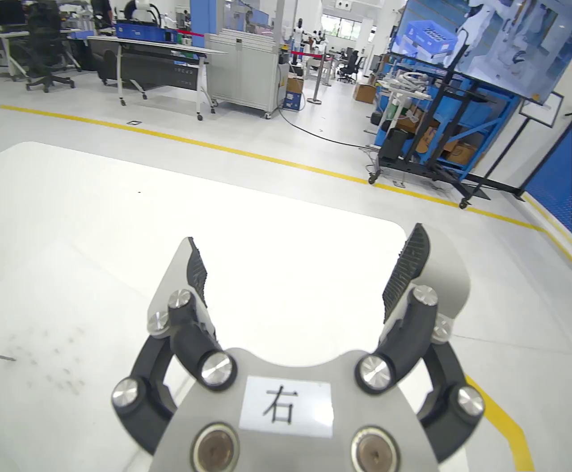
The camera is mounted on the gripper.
Point x=105, y=19 appears at a camera distance of 2.724 meters.
From the viewpoint of this photo, the table at x=89, y=200 is 0.426 meters away.
Measured from the camera, the farther of point x=254, y=309 and point x=464, y=102 is point x=464, y=102.
Measured from the camera, point x=362, y=178 is 2.313 meters away.
Looking at point x=447, y=64 and point x=286, y=296, what sits nearer the lens is point x=286, y=296.
The depth of point x=412, y=390 is 0.261 meters.
